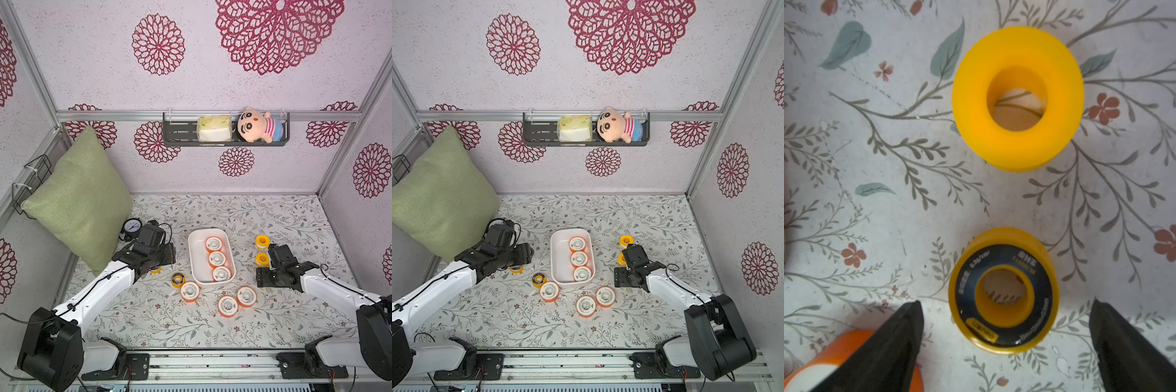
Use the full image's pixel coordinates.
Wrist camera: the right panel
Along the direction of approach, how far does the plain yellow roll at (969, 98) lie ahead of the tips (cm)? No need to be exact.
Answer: Approximately 4cm.
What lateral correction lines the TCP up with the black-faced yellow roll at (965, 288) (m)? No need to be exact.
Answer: That's 0.02m to the left.
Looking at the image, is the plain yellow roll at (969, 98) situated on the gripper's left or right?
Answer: Hmm, left.
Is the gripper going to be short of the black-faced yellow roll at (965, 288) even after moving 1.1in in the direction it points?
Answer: No
